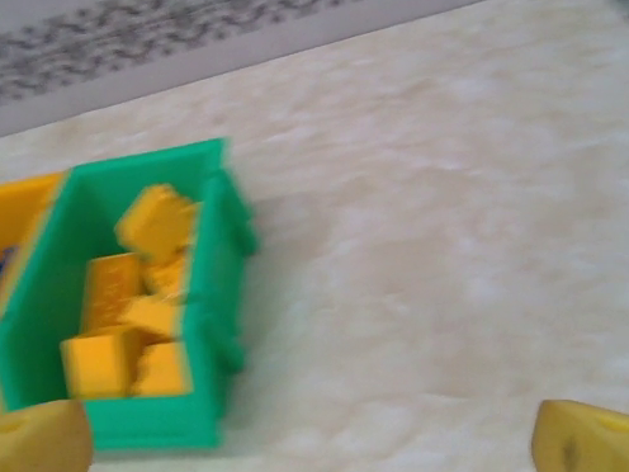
(1) Which has the larger distance to the camera, the spot at pixel column 64, row 416 or the spot at pixel column 431, row 414? Reply in plain English.
Solution: The farther one is the spot at pixel column 431, row 414.
(2) Can you measure the spot at pixel column 64, row 416 to the spot at pixel column 299, row 459? (in mm) Reply in plain English.
Solution: Close to 201 millimeters.
(3) Say the depth of the spot at pixel column 299, row 459. (in mm) Reply in plain English.
Solution: Roughly 262 millimeters from the viewpoint.
(4) Let me know whether the spot at pixel column 176, row 324 is farther from the camera than 370 millimeters. Return a boolean.
Solution: False
(5) What depth does the camera see the spot at pixel column 239, row 157 at? (in mm) Reply in plain English.
Solution: Depth: 437 millimeters.
(6) how far between the spot at pixel column 20, row 295 and the spot at pixel column 239, row 157
(in mm) Reply in plain English.
Solution: My estimate is 214 millimeters.
(7) Quick check: how far is the spot at pixel column 431, row 414 from the spot at pixel column 412, row 418? (in mm) Reply in plain English.
Solution: About 10 millimeters, straight-line.
(8) Let me know the depth of the spot at pixel column 20, row 295. (in mm) Reply in plain English.
Solution: 277 millimeters from the camera.
